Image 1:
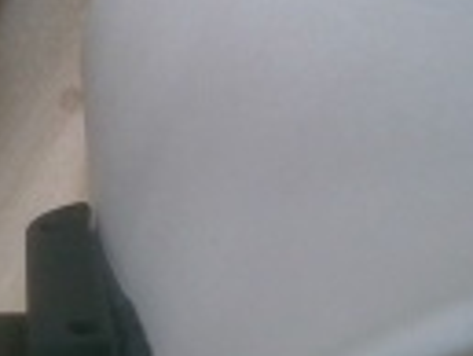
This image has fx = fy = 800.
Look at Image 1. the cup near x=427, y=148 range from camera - 0.07 meters.
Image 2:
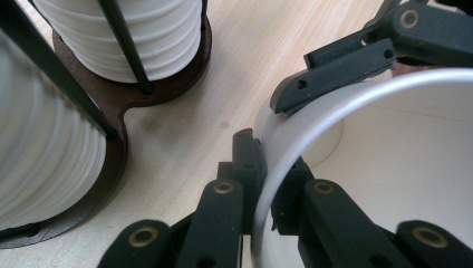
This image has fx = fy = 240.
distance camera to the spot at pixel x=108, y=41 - 0.12 meters.
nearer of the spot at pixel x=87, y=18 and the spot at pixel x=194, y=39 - The spot at pixel x=87, y=18.
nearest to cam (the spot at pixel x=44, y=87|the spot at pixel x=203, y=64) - The spot at pixel x=44, y=87.
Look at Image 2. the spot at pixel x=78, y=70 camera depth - 0.16 meters.
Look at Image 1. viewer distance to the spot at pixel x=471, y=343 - 0.06 meters.
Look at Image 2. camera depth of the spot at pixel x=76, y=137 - 0.11 meters.
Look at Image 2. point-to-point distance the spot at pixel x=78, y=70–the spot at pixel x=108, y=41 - 0.06 meters.
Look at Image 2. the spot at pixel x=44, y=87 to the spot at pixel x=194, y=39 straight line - 0.09 meters.
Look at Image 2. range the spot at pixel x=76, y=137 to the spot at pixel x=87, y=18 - 0.05 meters.
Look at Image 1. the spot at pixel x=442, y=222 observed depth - 0.07 meters.
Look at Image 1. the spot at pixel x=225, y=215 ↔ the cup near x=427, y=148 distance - 0.02 meters.
